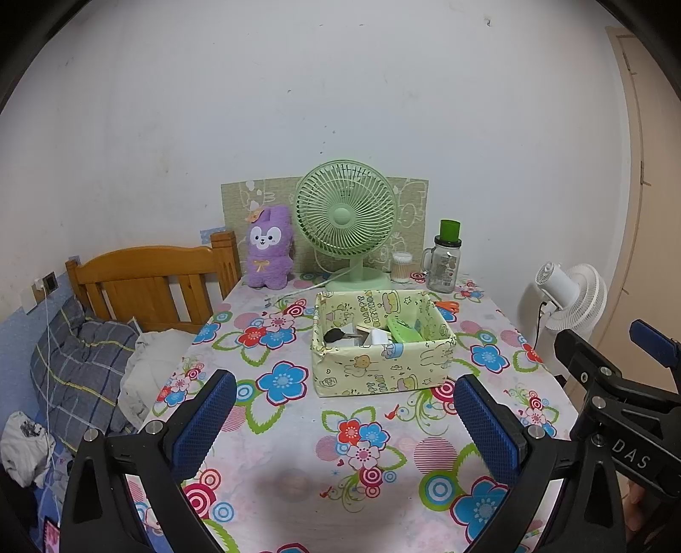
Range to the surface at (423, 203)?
Around 27.3 inches.
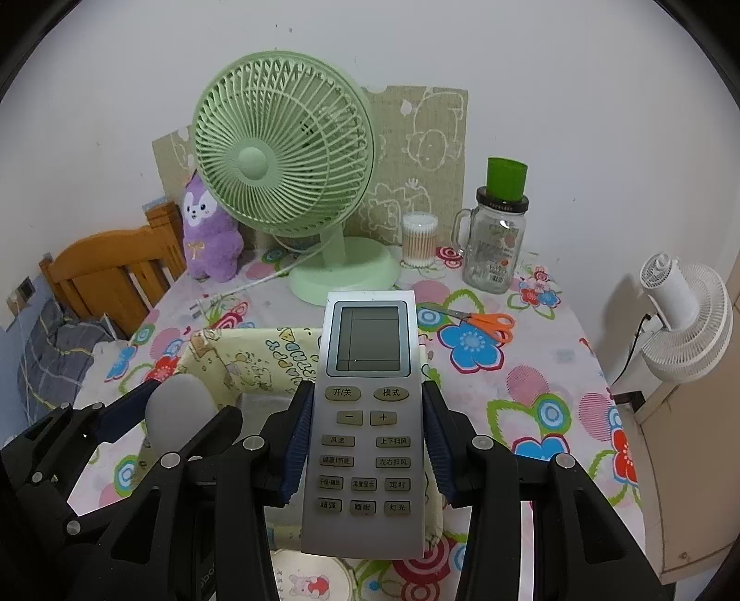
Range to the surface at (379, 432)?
Around 3.9 inches.
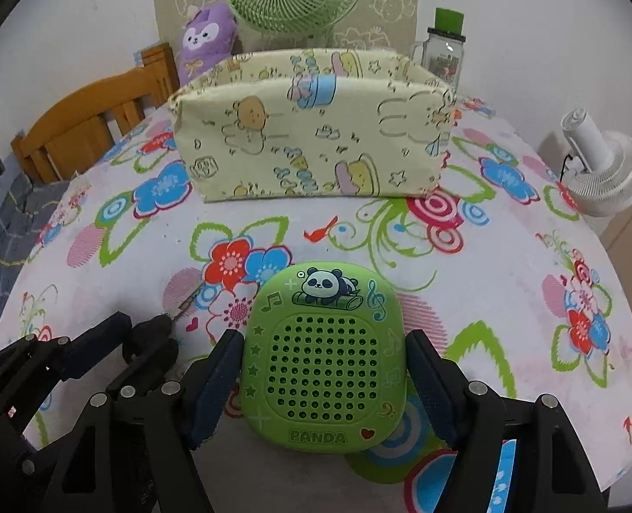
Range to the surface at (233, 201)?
Around 8.5 inches.
